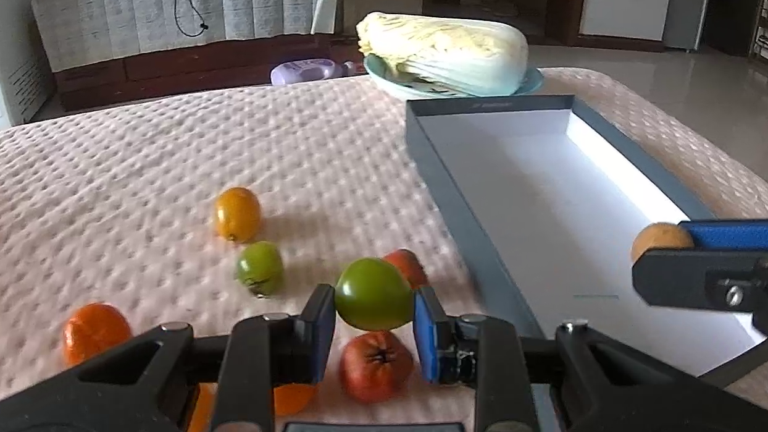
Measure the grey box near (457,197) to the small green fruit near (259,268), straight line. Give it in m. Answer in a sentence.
It comes to 0.124 m.
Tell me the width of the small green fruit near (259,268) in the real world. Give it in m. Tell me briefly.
Approximately 0.027 m.
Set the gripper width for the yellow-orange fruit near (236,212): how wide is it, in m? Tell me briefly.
About 0.031 m across.
